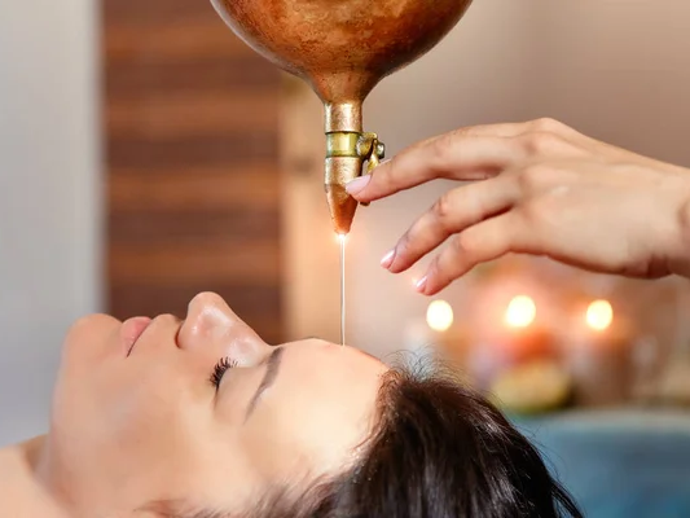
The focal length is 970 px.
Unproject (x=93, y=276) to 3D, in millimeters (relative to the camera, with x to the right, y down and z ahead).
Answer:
(-751, 52, 2918)

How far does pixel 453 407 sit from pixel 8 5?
84.5 inches

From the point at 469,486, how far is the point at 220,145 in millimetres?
1885

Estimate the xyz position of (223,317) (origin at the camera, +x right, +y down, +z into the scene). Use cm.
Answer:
(-14, 7, 109)

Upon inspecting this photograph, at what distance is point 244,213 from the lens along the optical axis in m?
2.77

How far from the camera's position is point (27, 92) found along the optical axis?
2.78 m

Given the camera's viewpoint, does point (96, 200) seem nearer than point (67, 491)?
No

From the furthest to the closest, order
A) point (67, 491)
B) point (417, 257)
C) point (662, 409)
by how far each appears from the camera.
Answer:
point (662, 409) → point (67, 491) → point (417, 257)

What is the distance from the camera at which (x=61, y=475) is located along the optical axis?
1.03 metres

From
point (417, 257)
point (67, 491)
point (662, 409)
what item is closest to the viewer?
point (417, 257)

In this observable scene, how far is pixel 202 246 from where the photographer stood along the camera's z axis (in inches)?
110

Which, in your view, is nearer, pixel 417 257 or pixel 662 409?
pixel 417 257

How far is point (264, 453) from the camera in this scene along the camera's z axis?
98 centimetres

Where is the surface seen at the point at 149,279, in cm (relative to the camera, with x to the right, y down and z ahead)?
(-57, 6, 284)

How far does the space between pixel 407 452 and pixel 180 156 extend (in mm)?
1928

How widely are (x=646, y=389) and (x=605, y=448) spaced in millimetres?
857

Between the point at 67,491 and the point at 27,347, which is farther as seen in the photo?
the point at 27,347

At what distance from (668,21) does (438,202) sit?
232 centimetres

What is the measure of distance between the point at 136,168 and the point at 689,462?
173 cm

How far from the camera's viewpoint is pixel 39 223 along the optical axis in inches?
111

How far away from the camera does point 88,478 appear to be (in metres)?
1.01

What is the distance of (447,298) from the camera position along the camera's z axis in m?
2.93

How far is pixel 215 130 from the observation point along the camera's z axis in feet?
9.00
